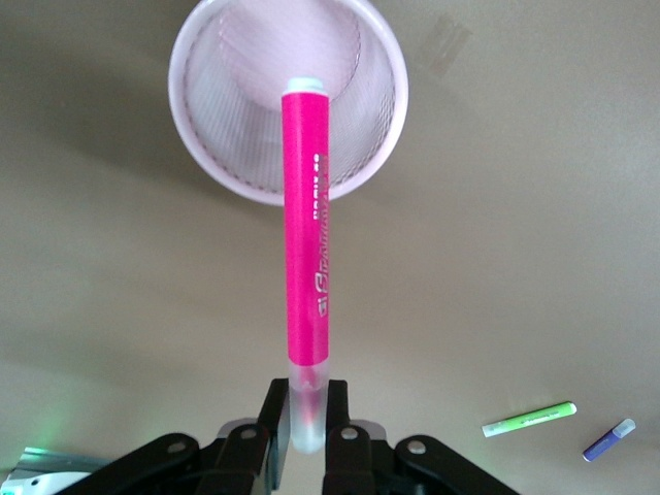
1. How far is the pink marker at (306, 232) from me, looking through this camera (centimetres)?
12.6 cm from the camera.
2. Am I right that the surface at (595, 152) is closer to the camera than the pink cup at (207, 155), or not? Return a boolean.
false
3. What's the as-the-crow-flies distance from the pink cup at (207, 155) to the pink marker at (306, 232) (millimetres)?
It comes to 88 mm.
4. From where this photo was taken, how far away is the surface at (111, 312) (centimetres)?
The camera is 36.3 cm from the surface at (111, 312).
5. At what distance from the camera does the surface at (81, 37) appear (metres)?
I'd say 0.215 m.
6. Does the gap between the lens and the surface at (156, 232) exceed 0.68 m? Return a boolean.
false
